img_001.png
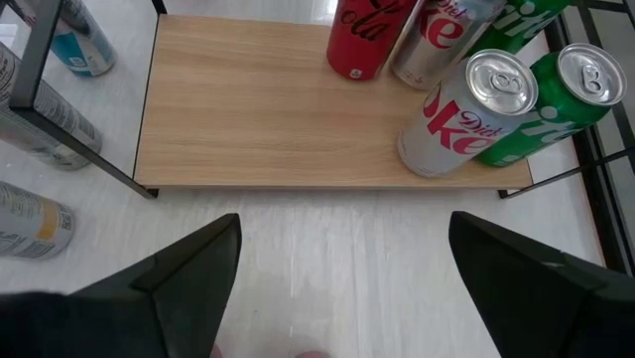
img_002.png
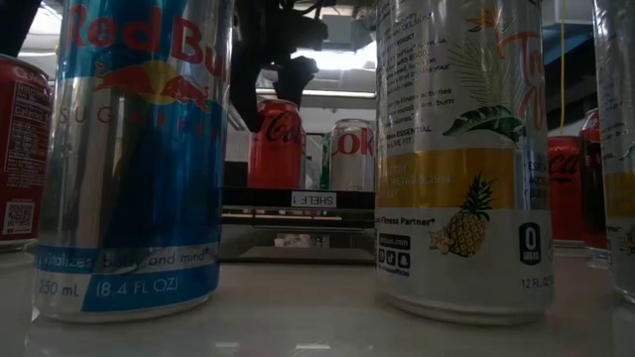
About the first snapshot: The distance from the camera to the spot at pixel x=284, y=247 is thirty-three centimetres.
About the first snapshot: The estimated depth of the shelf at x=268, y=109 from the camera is thirty-two centimetres.
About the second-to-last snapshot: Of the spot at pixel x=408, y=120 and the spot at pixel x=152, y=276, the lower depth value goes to the spot at pixel x=152, y=276.
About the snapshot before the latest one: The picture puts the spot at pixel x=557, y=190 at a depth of forty centimetres.
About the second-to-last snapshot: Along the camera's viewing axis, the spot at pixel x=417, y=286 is thirty-three centimetres out.
